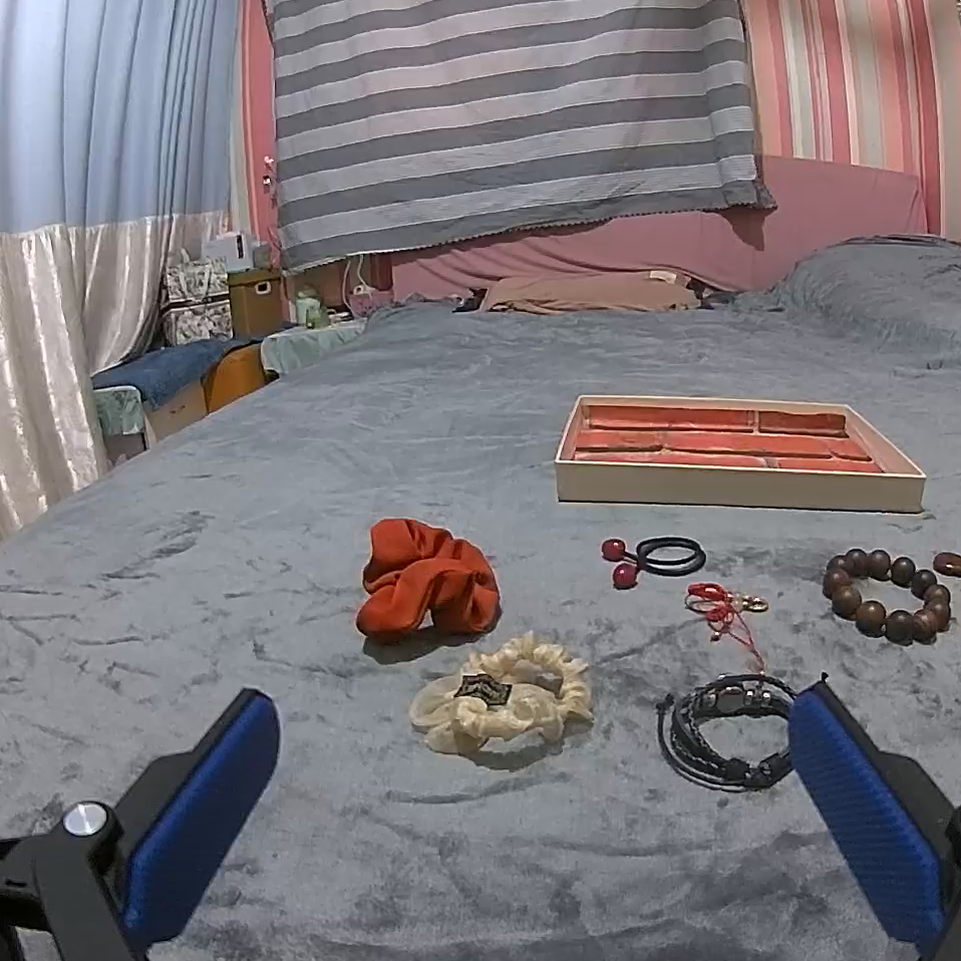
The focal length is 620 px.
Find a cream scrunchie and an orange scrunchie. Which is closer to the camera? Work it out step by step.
Cream scrunchie: pixel (502, 700), depth ≈ 29.1 cm
Orange scrunchie: pixel (429, 590), depth ≈ 33.6 cm
Comparison: 29.1 < 33.6
Answer: cream scrunchie
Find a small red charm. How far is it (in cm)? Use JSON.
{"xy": [725, 605], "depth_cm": 35.9}
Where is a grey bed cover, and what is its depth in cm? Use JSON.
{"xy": [530, 934], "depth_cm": 17.7}
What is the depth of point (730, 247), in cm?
192.9
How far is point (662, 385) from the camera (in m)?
0.896
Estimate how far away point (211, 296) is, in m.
1.965
